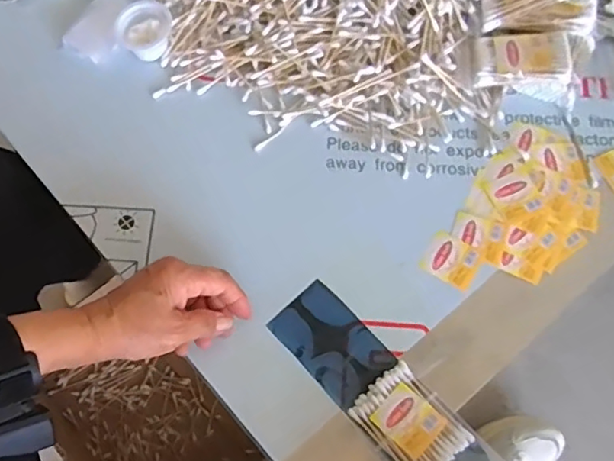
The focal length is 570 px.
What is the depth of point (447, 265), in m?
0.474
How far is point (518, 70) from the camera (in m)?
0.487
